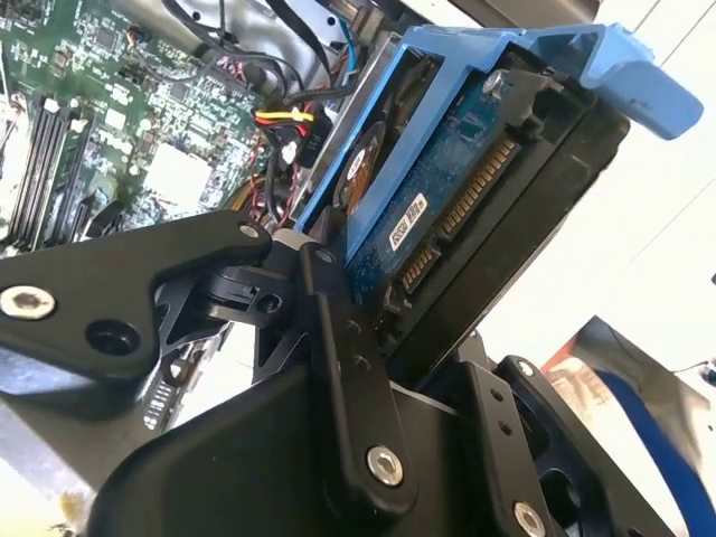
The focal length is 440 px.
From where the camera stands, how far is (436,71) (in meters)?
0.130

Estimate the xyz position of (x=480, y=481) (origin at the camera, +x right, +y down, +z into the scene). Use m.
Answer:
(0.021, 0.036, 0.074)

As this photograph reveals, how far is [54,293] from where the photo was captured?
2.61 inches

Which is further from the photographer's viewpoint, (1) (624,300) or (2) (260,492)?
(1) (624,300)

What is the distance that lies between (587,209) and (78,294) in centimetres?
45.0

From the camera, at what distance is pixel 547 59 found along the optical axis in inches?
3.74

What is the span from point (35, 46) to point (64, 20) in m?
0.031

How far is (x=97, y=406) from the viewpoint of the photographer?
0.203 feet

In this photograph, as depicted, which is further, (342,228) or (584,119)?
(342,228)

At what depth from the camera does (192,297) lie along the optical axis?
9.8 centimetres

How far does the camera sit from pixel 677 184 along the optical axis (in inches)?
16.41

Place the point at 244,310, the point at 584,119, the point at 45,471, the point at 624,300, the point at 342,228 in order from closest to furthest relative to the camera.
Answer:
the point at 45,471
the point at 584,119
the point at 244,310
the point at 342,228
the point at 624,300

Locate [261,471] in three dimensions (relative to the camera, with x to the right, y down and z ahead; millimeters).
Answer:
(-14, 29, 63)

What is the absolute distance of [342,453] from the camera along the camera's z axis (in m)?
0.063

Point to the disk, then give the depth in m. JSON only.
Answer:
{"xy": [448, 190], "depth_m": 0.101}

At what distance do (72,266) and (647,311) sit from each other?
28.15 inches

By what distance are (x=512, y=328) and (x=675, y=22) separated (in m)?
0.312

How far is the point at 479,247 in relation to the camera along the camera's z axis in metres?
0.095
